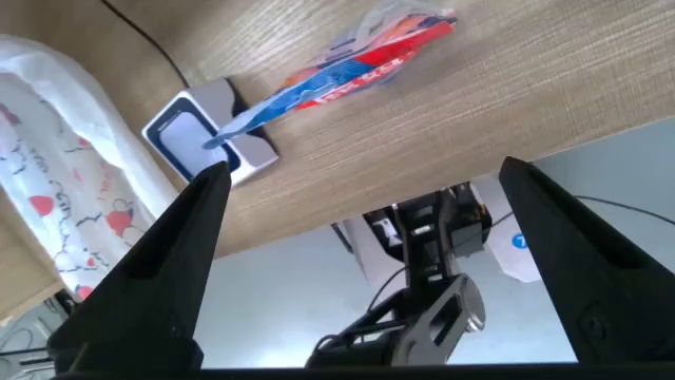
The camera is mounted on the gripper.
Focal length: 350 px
I need to know: is the point at (80, 117) over 0.19 meters from the camera? Write 1 for yes and 0 for no.
=> 1
What's the length of the vector from the point at (512, 68) to the point at (382, 93)?
=> ~0.106 meters
Determine whether the point at (166, 186) or the point at (382, 93) is closer to the camera.
=> the point at (382, 93)
Can you tell how far the point at (416, 71) is from the camera?
=> ~0.296 meters
How far is the point at (416, 71) from the point at (593, 79)?
=> ~0.130 meters
Depth to the point at (512, 68), please.
=> ~0.268 meters
